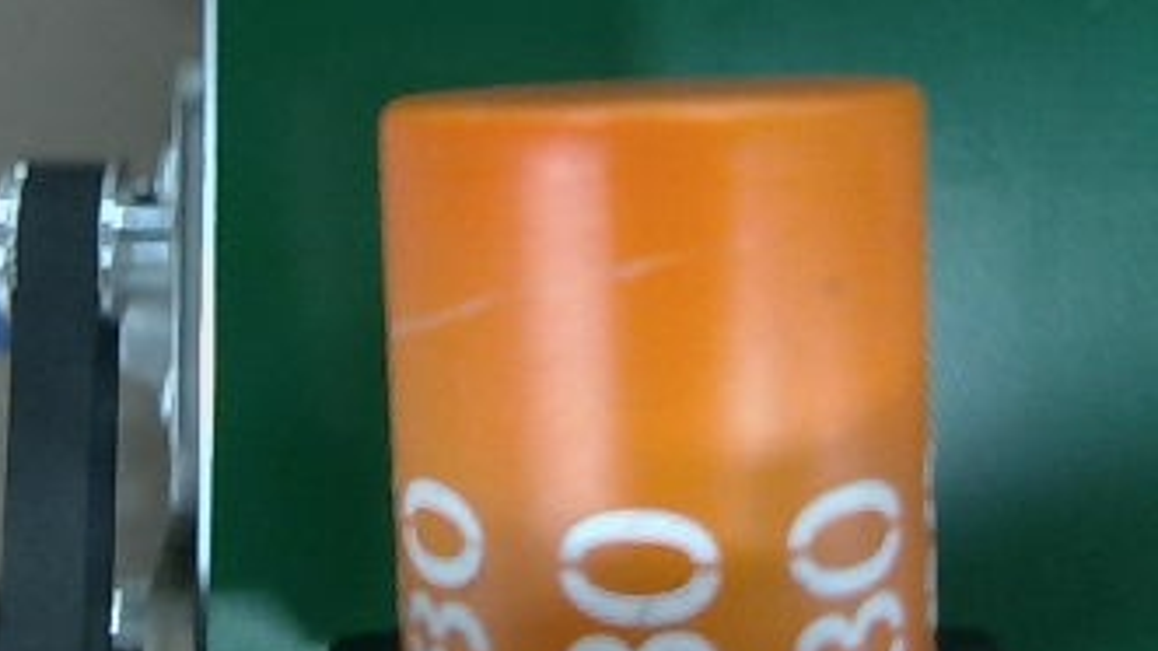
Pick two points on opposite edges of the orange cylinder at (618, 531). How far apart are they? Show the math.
Real size ≈ 4.0 cm
Opposite edges: (399, 535), (927, 526)
Apparent size = √((927 - 399)² + (535 - 526)²) = 528 px
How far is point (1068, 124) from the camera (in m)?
0.18
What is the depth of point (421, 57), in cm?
17.1
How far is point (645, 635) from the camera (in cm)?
11.2
